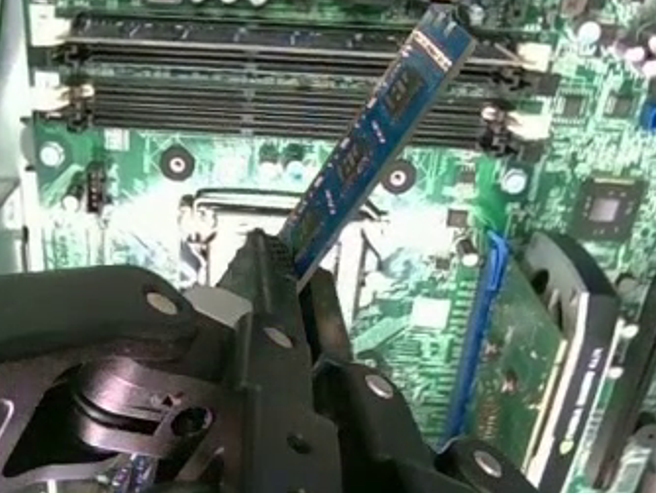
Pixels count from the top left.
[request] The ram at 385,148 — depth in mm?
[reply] 150 mm.
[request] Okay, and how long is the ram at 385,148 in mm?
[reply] 55 mm.
